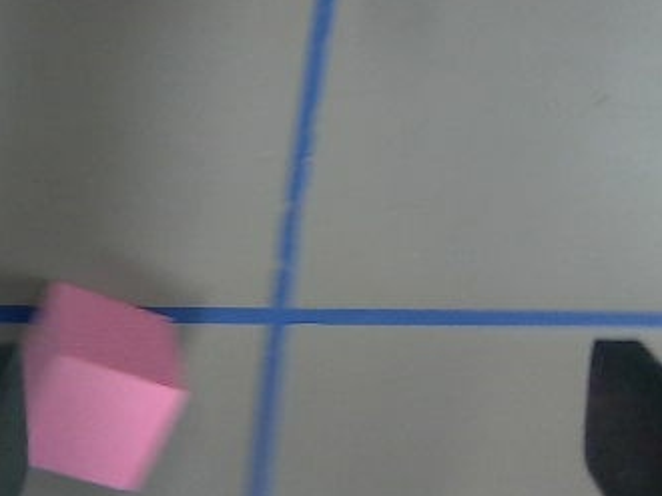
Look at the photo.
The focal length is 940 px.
Operator: If the end effector travels 100mm straight along where it's pointed, does it stop short of the pink cube?
[a] No [b] Yes
Robot: b
Operator: In the gripper frame, what's the up/down move from the current aim to the pink cube?
[a] up: 127mm [b] down: 127mm
Robot: b
Operator: What's the lateral misalignment of the pink cube relative to the jaws?
[a] left: 74mm [b] right: 74mm
Robot: a
